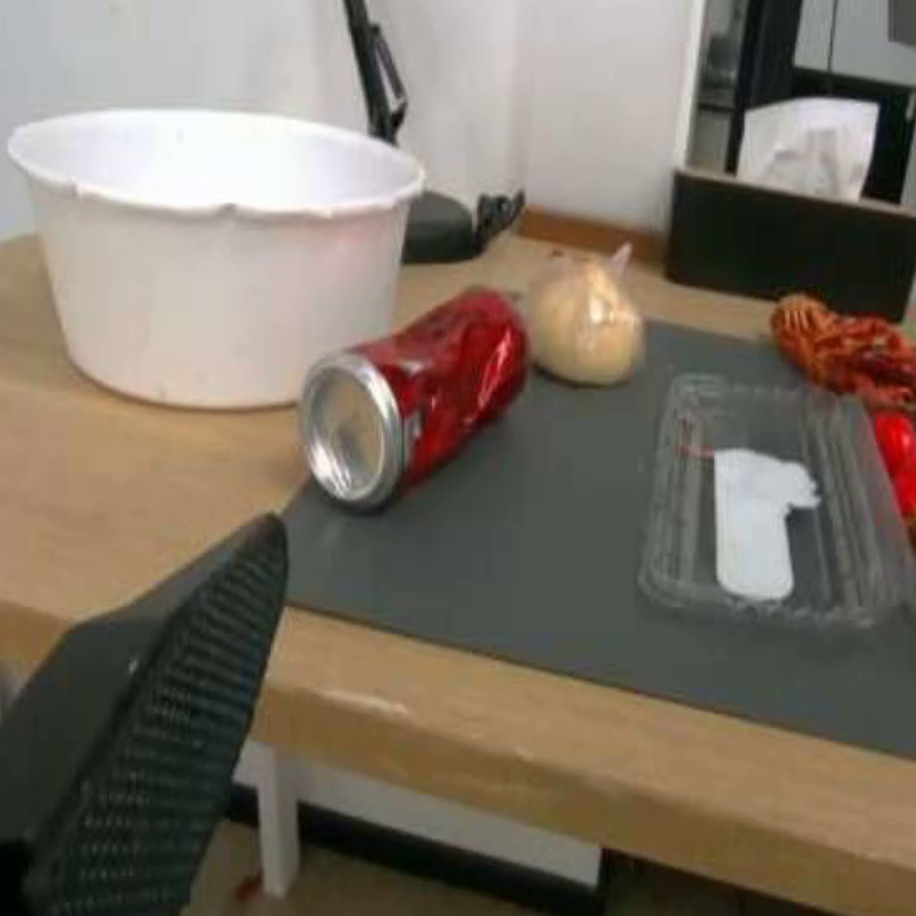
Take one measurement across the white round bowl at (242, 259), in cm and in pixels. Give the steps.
True size ≈ 18.6 cm
Edge pixels: (46, 259), (399, 259)
Size in the image = 399 - 46 = 353 px
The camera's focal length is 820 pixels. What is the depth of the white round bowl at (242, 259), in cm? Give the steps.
Distance from the camera = focal length × true size / size in the image = 820 × 18.6 / 353 = 43.2 cm
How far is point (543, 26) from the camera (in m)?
0.799
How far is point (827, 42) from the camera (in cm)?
260.2
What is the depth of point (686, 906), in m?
1.239
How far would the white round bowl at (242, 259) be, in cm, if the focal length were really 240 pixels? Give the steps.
Distance from the camera = focal length × true size / size in the image = 240 × 18.6 / 353 = 12.6 cm
